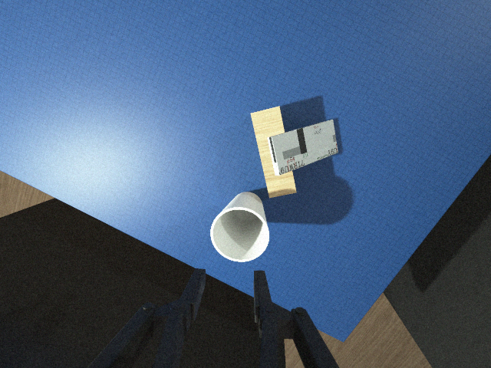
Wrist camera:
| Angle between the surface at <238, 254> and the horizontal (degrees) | 84° |
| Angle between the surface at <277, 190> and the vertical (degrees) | 90° |
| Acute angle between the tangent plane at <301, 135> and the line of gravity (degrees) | 51° |
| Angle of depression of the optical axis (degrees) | 75° |
